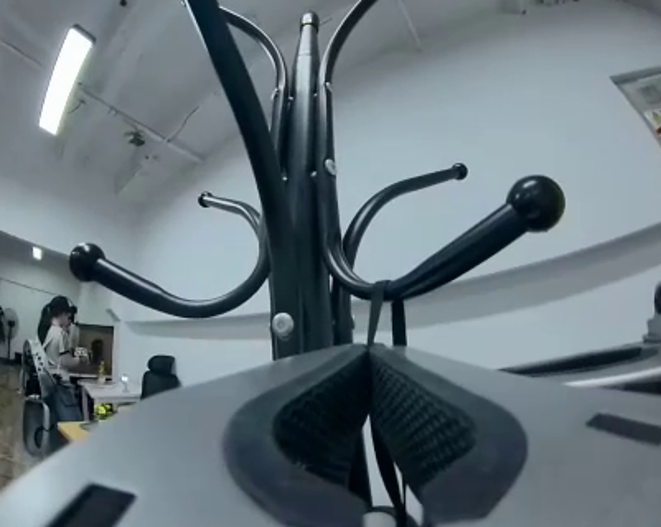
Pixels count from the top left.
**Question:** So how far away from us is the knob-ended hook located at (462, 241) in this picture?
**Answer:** about 3.4 inches

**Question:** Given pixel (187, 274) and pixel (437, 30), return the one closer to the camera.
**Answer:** pixel (437, 30)

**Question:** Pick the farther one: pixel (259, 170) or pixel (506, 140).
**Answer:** pixel (506, 140)

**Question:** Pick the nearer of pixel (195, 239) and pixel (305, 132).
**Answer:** pixel (305, 132)

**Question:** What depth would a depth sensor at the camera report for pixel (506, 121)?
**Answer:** about 33.3 inches

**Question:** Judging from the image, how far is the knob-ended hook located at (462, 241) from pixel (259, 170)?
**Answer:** about 4.0 inches

